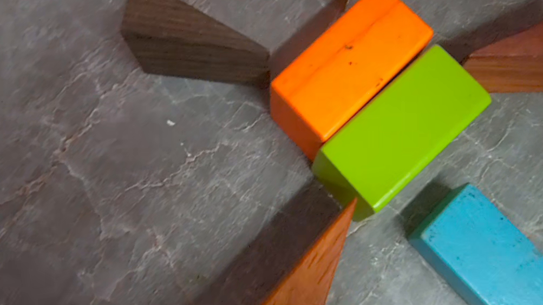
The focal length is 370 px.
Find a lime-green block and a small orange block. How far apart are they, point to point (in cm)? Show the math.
Lime-green block: pixel (405, 126), depth ≈ 13.4 cm
Small orange block: pixel (373, 41), depth ≈ 13.9 cm
Difference in the image plane ≈ 3.3 cm
Depth difference = 13.9 - 13.4 = 0.5 cm
Total distance = sqrt(difference in the image plane^2 + depth difference^2) = sqrt(3.3^2 + 0.5^2) = 3.3 cm
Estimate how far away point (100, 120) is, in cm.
16.8
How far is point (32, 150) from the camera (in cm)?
16.7
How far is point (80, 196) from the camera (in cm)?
16.2
